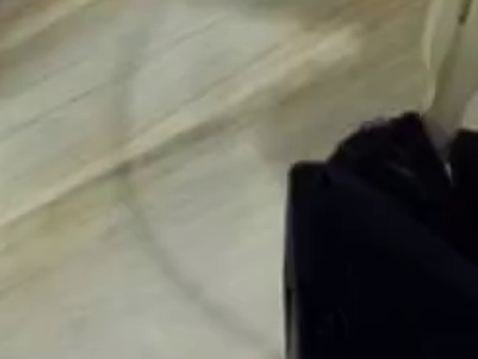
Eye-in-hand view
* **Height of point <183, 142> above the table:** 0 centimeters
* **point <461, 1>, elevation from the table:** 21 centimeters
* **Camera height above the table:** 40 centimeters
